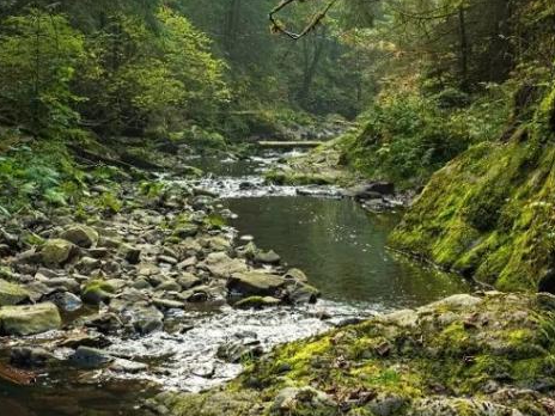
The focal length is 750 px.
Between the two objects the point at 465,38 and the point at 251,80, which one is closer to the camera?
the point at 465,38

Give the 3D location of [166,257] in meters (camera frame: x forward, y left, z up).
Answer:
(9.96, 1.47, -0.66)

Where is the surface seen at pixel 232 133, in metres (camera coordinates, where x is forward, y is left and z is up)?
(32.85, 1.97, 3.27)

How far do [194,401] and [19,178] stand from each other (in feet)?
24.3

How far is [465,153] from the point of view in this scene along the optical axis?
12.6 m

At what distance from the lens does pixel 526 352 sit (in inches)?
189

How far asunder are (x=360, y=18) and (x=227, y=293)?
11.5 meters

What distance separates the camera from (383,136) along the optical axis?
2030cm

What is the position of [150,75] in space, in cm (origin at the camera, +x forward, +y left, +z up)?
(1989, 342, 356)

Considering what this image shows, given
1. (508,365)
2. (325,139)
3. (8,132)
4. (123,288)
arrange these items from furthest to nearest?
1. (325,139)
2. (8,132)
3. (123,288)
4. (508,365)

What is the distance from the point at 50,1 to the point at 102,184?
566cm

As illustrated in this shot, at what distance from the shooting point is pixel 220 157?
26.1m

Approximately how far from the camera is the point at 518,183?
1005 cm

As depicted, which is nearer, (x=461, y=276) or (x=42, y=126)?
(x=461, y=276)

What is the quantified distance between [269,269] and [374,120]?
12349mm

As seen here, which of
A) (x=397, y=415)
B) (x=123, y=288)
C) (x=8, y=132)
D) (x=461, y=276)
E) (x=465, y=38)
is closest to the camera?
(x=397, y=415)

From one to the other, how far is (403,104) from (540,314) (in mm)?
15288

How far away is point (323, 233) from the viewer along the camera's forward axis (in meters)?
12.8

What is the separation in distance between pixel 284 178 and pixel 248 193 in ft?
7.92

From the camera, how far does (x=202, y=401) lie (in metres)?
5.06

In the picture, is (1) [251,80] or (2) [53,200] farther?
(1) [251,80]

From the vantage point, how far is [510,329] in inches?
196

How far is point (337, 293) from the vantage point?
8.83 m
